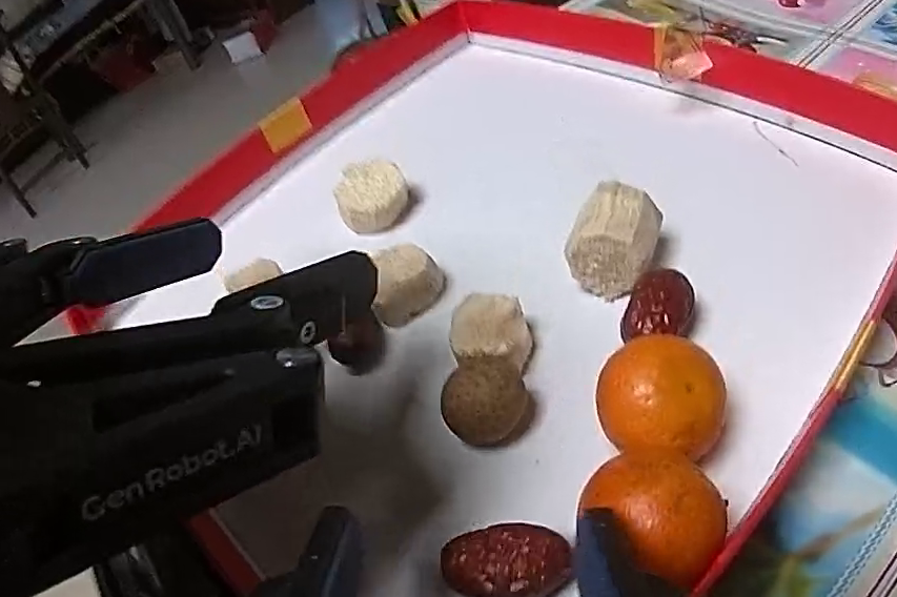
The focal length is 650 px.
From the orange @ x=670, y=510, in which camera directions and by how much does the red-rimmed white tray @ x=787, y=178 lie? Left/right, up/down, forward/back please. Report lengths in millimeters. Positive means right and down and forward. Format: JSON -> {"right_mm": 80, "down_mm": -97, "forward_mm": 95}
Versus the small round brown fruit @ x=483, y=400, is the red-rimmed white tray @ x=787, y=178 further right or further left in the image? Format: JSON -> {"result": "right"}
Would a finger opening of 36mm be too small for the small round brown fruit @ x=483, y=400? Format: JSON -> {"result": false}
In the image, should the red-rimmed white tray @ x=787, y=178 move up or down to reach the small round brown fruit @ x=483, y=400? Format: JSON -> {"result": "down"}
